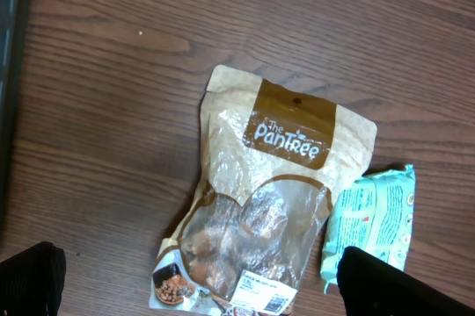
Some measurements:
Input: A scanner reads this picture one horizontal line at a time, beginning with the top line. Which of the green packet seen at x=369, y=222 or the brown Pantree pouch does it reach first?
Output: The brown Pantree pouch
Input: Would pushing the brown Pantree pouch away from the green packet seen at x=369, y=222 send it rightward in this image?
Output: No
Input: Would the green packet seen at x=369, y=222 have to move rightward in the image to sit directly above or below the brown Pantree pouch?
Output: No
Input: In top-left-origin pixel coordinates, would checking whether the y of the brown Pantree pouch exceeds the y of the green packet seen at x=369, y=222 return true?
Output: No
